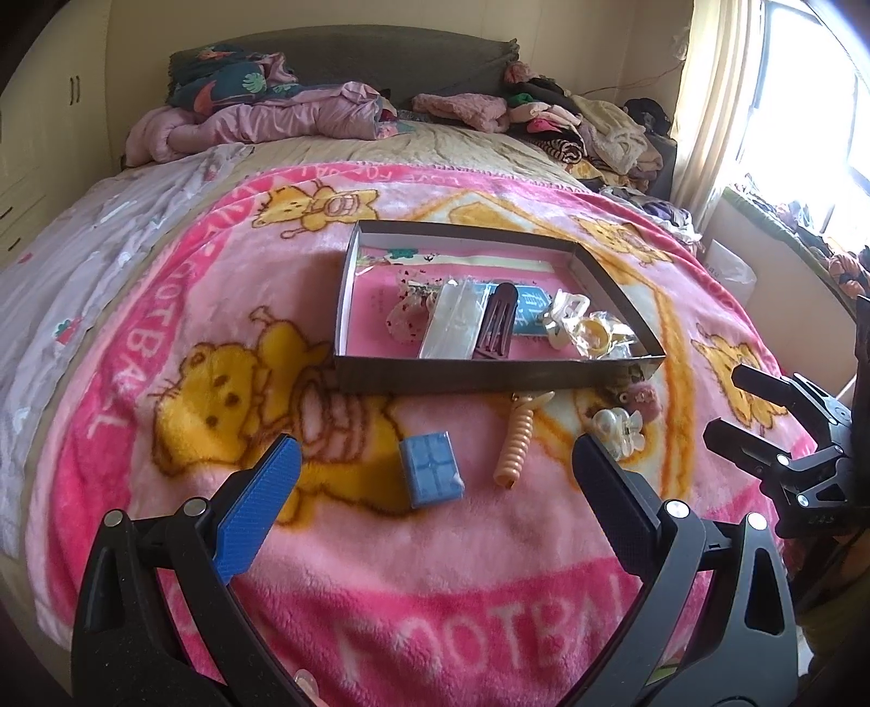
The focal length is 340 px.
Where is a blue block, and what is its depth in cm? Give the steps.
Pixel: (430, 476)
Edges: (404, 474), (456, 463)
Size in pixels = √((456 - 404)² + (474 - 463)²) = 53 px
Physical size ≈ 3.2 cm
Distance = focal length × physical size / size in pixels = 340 × 3.2 / 53 = 20.5 cm
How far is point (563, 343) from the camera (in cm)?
30.3
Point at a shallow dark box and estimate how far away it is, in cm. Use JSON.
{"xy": [489, 374], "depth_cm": 24.6}
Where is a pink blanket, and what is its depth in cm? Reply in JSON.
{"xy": [446, 614], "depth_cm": 14.9}
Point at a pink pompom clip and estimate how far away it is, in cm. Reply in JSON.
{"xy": [642, 396], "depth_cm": 24.7}
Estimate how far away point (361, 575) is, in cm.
15.6
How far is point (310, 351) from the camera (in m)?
0.27
